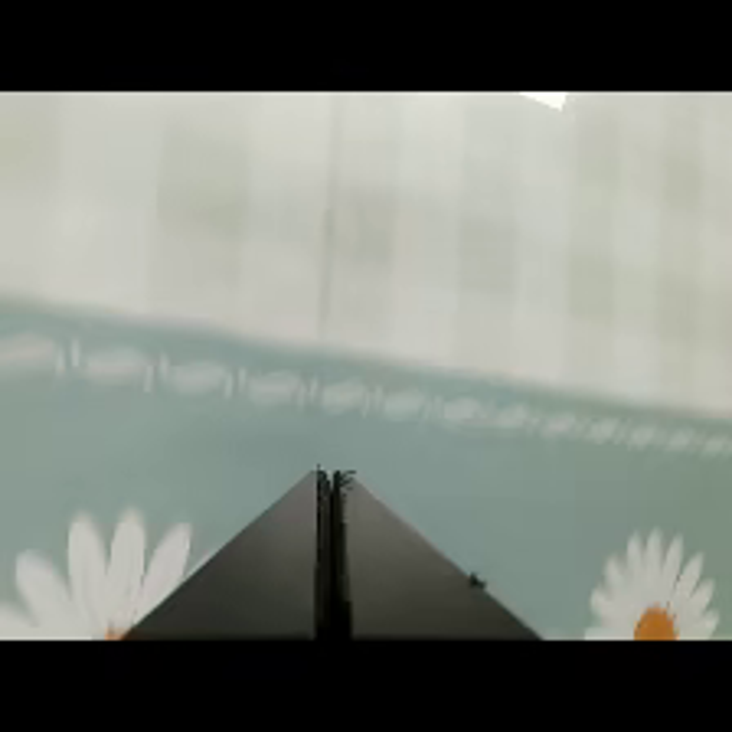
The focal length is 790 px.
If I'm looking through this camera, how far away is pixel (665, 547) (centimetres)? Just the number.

46.1

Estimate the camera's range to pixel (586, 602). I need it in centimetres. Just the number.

42.5

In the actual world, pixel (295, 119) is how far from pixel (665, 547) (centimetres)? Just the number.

32.2

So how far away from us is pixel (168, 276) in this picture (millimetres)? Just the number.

310

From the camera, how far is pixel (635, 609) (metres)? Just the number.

0.444

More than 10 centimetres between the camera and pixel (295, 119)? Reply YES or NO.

YES

